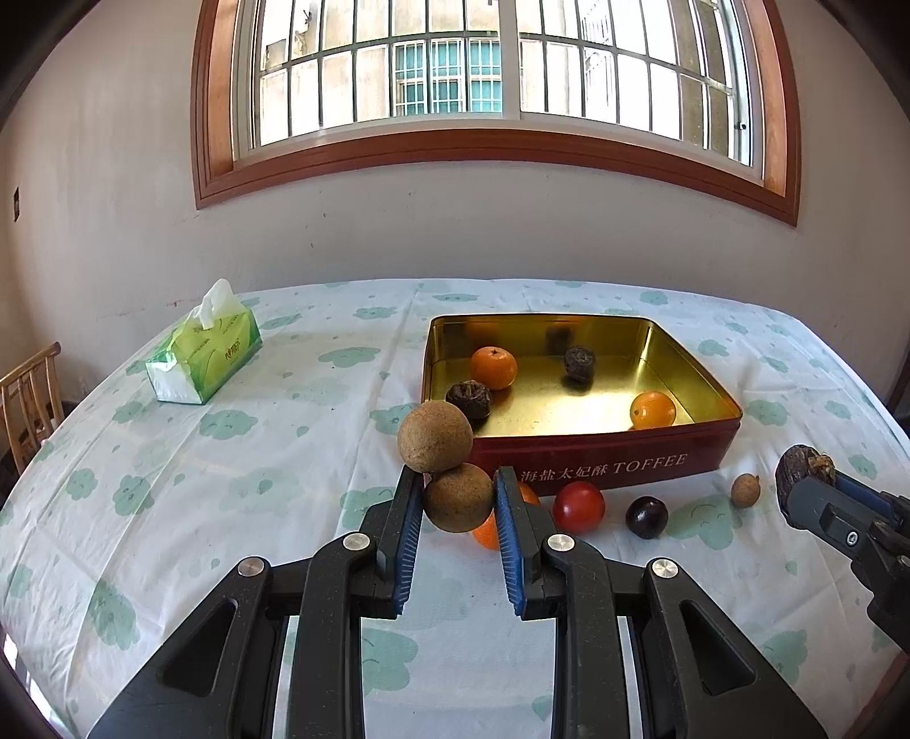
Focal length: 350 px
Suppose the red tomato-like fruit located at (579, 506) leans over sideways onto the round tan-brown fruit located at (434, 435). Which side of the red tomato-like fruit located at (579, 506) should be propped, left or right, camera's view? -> left
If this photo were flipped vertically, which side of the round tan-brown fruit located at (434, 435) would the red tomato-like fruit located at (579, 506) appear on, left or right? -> right
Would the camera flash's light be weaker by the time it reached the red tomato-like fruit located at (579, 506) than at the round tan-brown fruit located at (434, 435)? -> yes
